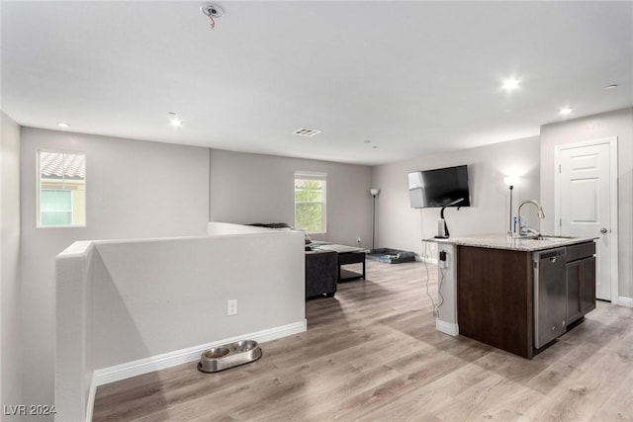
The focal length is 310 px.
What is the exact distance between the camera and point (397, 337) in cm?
296

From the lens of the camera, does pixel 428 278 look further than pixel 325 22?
Yes

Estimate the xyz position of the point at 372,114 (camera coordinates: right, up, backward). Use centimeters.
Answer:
(73, 127, -405)

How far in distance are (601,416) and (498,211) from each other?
4444 mm

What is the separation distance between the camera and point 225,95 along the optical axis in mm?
3381

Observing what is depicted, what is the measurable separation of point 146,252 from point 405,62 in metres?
2.61

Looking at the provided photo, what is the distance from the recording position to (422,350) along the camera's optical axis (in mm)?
2688

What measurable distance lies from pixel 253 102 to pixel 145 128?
220 cm

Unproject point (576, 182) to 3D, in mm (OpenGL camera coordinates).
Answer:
(3591, 397, -4273)

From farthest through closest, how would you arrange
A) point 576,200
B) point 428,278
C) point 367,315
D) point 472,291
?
point 428,278, point 576,200, point 367,315, point 472,291

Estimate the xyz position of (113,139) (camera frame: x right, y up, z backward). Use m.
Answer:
(-3.46, 1.21, -5.27)

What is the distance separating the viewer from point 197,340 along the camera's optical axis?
256cm

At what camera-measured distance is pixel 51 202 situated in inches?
192

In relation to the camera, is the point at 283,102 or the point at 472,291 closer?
the point at 472,291

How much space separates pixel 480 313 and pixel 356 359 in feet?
4.07

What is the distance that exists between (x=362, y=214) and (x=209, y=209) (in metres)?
4.12

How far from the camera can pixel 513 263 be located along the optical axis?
102 inches

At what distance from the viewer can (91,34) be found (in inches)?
86.7

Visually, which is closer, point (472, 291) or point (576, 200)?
point (472, 291)

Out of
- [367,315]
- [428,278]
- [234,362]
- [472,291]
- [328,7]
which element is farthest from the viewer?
[428,278]

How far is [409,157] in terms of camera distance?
733cm

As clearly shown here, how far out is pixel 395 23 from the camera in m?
2.08

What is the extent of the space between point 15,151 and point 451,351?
6.01m
